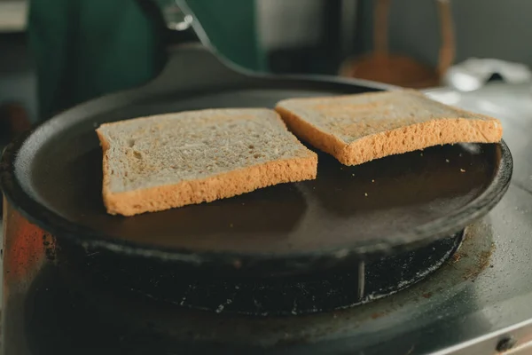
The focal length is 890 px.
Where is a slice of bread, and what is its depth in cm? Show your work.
Location: (382, 123)
Opposite edges: (283, 118), (501, 127)
Size in pixels = √((501 − 283)² + (127 − 118)²) = 218 px
Physical size ≈ 12.5 cm
Distance = focal length × physical size ÷ size in pixels = 890 × 12.5 ÷ 218 = 51.0 cm
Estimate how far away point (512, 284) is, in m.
0.448
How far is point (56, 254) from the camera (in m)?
0.470
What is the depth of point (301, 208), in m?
0.453
